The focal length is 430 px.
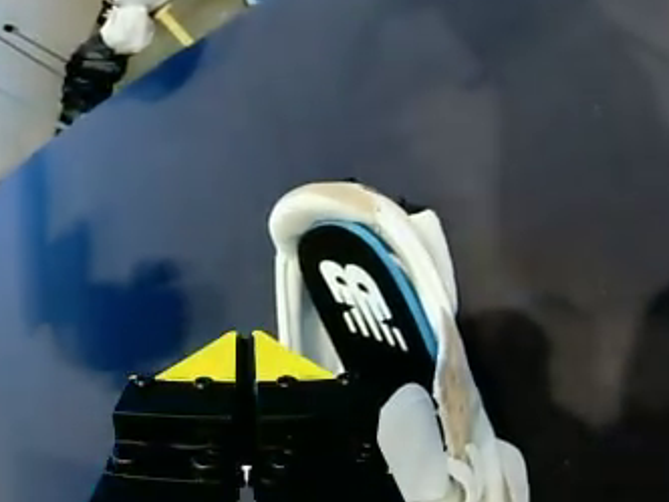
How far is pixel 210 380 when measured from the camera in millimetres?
88

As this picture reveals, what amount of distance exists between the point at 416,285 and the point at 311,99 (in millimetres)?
229

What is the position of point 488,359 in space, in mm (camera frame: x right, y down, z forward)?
(99, 71, 254)

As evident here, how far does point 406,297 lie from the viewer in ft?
0.663

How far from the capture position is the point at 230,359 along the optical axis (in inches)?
3.76

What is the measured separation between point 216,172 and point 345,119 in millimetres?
137

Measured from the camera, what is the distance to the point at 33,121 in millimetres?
1792

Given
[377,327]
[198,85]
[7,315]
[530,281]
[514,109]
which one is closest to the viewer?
[377,327]

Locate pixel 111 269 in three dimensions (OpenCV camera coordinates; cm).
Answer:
(-24.3, 2.7, 42.7)

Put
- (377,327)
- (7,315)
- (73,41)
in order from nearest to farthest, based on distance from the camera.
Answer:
1. (377,327)
2. (7,315)
3. (73,41)

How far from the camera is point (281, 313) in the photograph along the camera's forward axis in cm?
23.1

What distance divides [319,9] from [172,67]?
8.36 inches

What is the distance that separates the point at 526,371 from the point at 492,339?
32 mm

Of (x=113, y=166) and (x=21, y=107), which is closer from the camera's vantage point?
(x=113, y=166)

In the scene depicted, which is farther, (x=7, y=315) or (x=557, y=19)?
(x=7, y=315)

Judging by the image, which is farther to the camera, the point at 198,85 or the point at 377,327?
the point at 198,85

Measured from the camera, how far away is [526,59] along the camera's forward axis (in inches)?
11.03

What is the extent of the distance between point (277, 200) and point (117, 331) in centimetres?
22.3

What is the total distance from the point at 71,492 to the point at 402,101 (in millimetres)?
541

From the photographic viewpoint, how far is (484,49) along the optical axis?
0.298 m

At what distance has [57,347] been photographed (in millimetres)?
441

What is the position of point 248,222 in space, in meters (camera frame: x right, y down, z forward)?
(-0.073, -0.024, 0.360)

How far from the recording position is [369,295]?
214 mm
